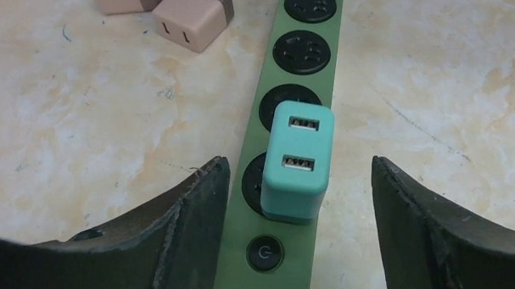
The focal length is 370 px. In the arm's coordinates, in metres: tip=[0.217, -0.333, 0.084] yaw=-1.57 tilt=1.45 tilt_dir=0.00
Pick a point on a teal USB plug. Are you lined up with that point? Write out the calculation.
Teal USB plug: at (297, 167)
Where the gripper would land if it went straight down: (299, 166)
Error right in the picture ≈ -0.001 m
Error up in the picture ≈ -0.003 m
Picture right, in the arm's axes = (cos(yaw), sin(yaw)) = (cos(-1.57), sin(-1.57)) = (0.001, -1.000)
Picture up, in the arm's axes = (-sin(yaw), cos(yaw)) = (1.000, 0.001)
Move = error right × picture right + error up × picture up = -0.001 × (0.001, -1.000) + (-0.003) × (1.000, 0.001) = (-0.003, 0.001) m
Target = tip + move = (0.217, -0.333) + (-0.003, 0.001) = (0.214, -0.332) m
Distance to move = √((-0.003)² + 0.001²) = 0.003 m
Lined up (within 0.02 m)? 0.003 < 0.02, so yes
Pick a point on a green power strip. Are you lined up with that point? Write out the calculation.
Green power strip: at (262, 286)
Where the gripper would land if it went straight down: (299, 166)
Error right in the picture ≈ -0.017 m
Error up in the picture ≈ -0.039 m
Picture right, in the arm's axes = (cos(yaw), sin(yaw)) = (cos(-1.57), sin(-1.57)) = (0.001, -1.000)
Picture up, in the arm's axes = (-sin(yaw), cos(yaw)) = (1.000, 0.001)
Move = error right × picture right + error up × picture up = -0.017 × (0.001, -1.000) + (-0.039) × (1.000, 0.001) = (-0.039, 0.017) m
Target = tip + move = (0.217, -0.333) + (-0.039, 0.017) = (0.178, -0.316) m
Distance to move = √((-0.039)² + 0.017²) = 0.043 m
Lined up (within 0.02 m)? 0.043 ≥ 0.02, so no
